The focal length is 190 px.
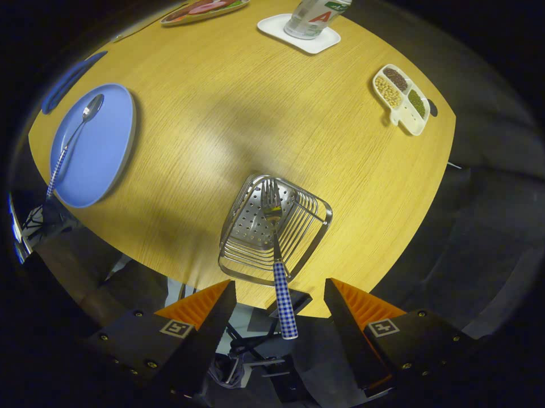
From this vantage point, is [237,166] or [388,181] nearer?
[237,166]

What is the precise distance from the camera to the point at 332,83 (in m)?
0.219

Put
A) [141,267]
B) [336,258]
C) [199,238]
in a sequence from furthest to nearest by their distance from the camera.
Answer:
[141,267]
[336,258]
[199,238]

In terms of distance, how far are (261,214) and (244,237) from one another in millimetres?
45

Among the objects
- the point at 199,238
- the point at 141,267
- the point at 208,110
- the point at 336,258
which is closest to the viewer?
the point at 208,110

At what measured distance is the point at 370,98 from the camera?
23.1 cm

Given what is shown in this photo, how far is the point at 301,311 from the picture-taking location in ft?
1.055

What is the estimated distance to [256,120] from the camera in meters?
0.220

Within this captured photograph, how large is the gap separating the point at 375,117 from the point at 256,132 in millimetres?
198

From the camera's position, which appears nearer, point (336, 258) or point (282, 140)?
point (282, 140)

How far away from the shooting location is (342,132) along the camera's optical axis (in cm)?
24.0

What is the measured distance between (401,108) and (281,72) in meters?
0.219

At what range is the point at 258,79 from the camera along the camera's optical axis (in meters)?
0.204

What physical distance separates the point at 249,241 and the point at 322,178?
0.145 m

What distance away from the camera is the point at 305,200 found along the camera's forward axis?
25.3cm

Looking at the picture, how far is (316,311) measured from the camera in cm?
32.7

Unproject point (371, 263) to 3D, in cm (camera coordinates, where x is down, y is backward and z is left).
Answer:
(13.4, -31.1, -19.4)

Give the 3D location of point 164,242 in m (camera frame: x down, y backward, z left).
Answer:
(0.064, -0.238, 0.162)

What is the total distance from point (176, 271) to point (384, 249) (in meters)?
0.377

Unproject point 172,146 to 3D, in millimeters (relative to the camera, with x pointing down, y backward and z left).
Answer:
(-88, -209, 132)

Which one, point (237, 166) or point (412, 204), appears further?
point (412, 204)

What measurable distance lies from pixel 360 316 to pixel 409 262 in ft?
1.303

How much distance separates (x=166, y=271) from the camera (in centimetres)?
24.9
